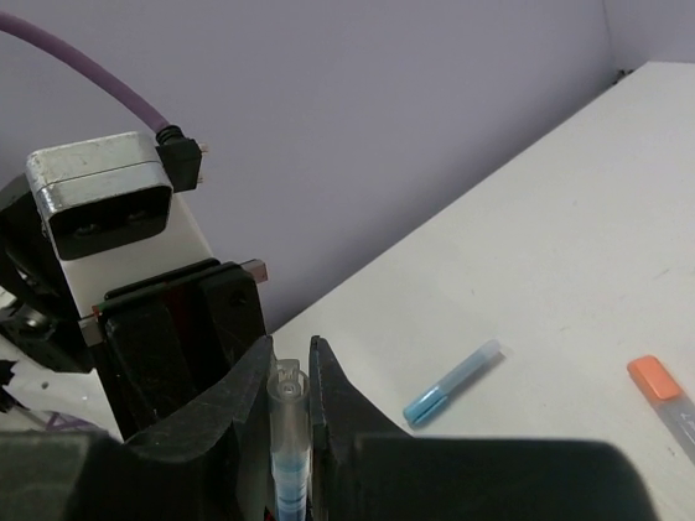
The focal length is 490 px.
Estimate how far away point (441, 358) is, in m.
0.521
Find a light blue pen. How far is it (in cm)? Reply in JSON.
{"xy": [452, 383], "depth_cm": 47.6}
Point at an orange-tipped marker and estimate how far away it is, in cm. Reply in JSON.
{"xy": [662, 385], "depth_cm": 37.1}
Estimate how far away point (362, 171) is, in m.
0.702
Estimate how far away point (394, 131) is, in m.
0.692
